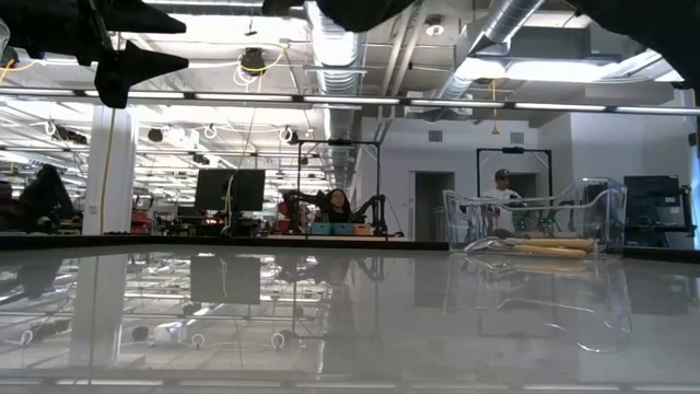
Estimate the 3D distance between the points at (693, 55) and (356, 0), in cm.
32.3
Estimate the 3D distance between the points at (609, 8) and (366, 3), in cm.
24.7
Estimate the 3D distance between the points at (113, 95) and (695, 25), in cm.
58.7
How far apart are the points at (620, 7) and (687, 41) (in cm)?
6.7
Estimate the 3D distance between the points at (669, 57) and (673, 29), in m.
0.032
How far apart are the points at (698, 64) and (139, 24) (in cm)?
53.2
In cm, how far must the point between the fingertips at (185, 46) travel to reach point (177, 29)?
2.9
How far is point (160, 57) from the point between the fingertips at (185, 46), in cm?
3.8
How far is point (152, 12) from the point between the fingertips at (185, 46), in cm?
4.6
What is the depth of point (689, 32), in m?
0.309
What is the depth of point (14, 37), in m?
0.344
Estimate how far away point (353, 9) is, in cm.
23.1
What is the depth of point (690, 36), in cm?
31.2
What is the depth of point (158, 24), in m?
0.368
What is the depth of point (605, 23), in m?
0.334
